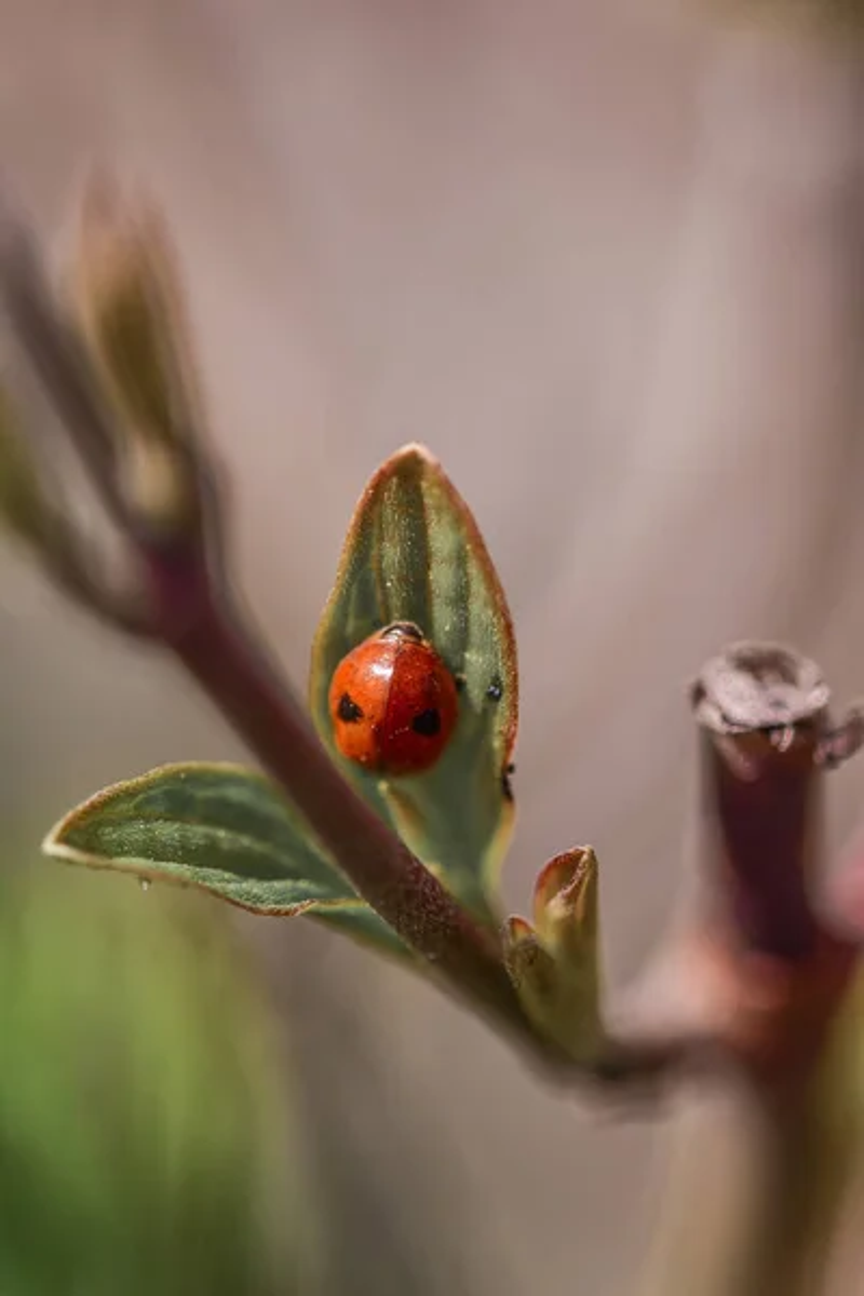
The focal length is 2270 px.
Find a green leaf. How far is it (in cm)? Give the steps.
Location: (471, 640)
Opposite edges: (398, 454), (480, 916)
Size in pixels = sqrt((480 - 398)^2 + (916 - 454)^2) = 469 px
Actual size ≈ 1.5 cm
Depth = focal length * actual size / size in pixels = 2270 * 1.5 / 469 = 7.3 cm
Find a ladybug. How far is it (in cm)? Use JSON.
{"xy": [394, 703], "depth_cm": 7.0}
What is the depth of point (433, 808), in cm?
7.7
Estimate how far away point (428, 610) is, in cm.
7.1
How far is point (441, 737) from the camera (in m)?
0.07
